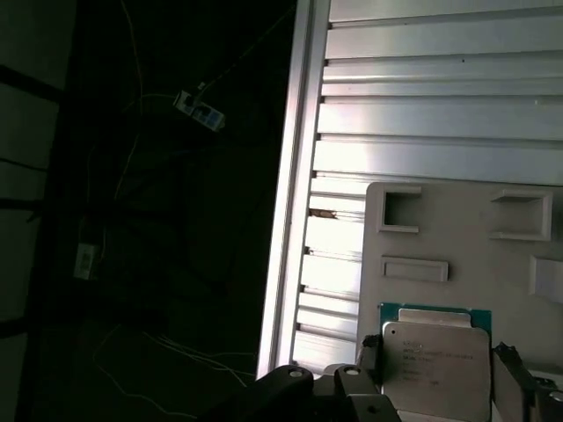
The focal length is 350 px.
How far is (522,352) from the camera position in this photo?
286 mm

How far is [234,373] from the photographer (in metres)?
1.17

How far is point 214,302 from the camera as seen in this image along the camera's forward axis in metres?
1.20

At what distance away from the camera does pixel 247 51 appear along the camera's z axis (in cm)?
123.0

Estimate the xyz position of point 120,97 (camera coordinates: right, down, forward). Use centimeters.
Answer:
(-63.3, -47.7, 136.9)

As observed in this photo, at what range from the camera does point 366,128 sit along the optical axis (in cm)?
33.5

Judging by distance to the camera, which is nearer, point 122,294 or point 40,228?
point 122,294

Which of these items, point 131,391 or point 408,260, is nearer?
point 408,260

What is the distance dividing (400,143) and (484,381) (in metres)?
0.23

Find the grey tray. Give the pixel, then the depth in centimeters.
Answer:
[457, 229], 30.2 centimeters

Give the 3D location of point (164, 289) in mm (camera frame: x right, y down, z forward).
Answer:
(-422, 262, 1266)

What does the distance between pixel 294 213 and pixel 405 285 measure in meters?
0.12

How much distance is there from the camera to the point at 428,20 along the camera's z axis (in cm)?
32.5

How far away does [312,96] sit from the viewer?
34.6 centimetres

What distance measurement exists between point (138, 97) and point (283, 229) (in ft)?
4.08

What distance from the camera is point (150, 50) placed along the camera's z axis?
1.33m

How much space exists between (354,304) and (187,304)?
101.5cm

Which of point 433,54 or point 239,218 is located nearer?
point 433,54

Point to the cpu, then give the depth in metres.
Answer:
(435, 370), 0.144 metres
